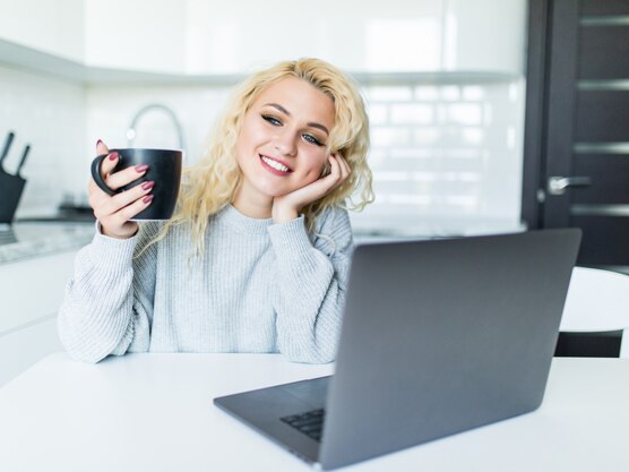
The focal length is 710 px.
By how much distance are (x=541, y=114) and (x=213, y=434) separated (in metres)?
2.47

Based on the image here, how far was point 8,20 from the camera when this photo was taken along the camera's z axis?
2061 millimetres

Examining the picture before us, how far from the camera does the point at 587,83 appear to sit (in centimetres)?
289

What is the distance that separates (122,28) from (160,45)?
15 centimetres

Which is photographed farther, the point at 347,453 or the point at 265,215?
the point at 265,215

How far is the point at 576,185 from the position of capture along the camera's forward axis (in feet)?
9.47

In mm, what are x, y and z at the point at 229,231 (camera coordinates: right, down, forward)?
(-162, -9, 1348)

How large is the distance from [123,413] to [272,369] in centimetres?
26

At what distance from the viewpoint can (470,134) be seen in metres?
2.94

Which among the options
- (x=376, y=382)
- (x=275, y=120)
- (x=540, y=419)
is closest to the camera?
(x=376, y=382)

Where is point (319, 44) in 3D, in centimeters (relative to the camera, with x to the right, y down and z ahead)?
(2, -71, 265)

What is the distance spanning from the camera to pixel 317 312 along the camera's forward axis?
47.6 inches

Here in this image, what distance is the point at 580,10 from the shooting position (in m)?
2.84

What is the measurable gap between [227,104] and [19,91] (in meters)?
1.51

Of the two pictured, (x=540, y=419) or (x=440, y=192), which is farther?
(x=440, y=192)

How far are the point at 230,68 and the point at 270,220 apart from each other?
58.2 inches

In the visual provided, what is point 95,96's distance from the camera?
3090 mm

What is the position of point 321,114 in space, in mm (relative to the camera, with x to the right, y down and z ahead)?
(14, -224, 1315)

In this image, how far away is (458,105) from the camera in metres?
2.94

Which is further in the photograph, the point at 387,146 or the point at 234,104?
the point at 387,146

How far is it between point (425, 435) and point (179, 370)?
15.5 inches

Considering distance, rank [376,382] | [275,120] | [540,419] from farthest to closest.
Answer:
[275,120]
[540,419]
[376,382]

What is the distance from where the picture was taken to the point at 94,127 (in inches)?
122
